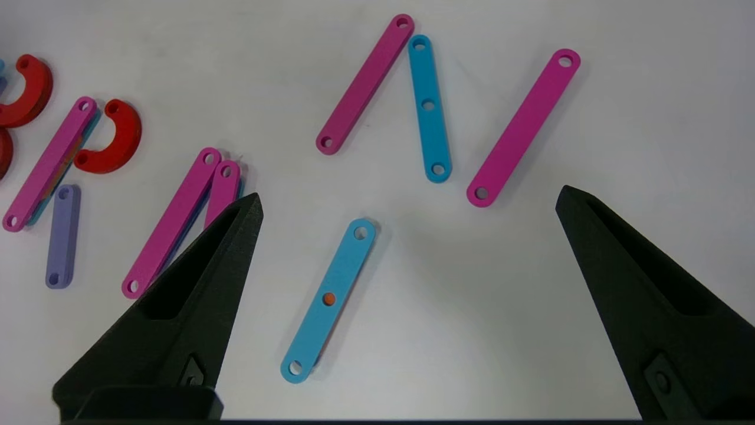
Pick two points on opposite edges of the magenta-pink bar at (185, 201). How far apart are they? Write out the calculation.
Real span ~ 12.9 cm
Edge pixels: (129, 297), (216, 149)
Span in the image = sqrt((216 - 129)**2 + (297 - 149)**2) = 172 px
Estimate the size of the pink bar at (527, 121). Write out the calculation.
Real span ~ 13.0 cm
Edge pixels: (474, 205), (573, 50)
Span in the image = sqrt((573 - 474)**2 + (205 - 50)**2) = 184 px
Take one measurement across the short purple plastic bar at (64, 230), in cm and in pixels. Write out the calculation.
Real span ~ 8.6 cm
Edge pixels: (58, 288), (69, 184)
Span in the image = sqrt((69 - 58)**2 + (288 - 184)**2) = 105 px
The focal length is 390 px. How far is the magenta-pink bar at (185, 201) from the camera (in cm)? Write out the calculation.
Distance from the camera = focal length * real span / span in the image = 390 * 12.9 / 172 = 29.2 cm
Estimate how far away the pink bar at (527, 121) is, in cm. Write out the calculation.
Distance from the camera = focal length * real span / span in the image = 390 * 13.0 / 184 = 27.6 cm
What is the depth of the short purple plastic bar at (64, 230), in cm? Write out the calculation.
Distance from the camera = focal length * real span / span in the image = 390 * 8.6 / 105 = 31.9 cm
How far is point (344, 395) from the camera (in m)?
0.258
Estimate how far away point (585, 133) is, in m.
0.267
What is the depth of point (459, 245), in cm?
26.6
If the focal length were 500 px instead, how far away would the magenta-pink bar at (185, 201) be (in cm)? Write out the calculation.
Distance from the camera = focal length * real span / span in the image = 500 * 12.9 / 172 = 37.5 cm
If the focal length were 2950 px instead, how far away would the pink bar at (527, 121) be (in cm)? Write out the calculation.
Distance from the camera = focal length * real span / span in the image = 2950 * 13.0 / 184 = 208.4 cm
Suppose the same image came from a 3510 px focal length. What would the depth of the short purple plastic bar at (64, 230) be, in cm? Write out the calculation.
Distance from the camera = focal length * real span / span in the image = 3510 * 8.6 / 105 = 287.5 cm
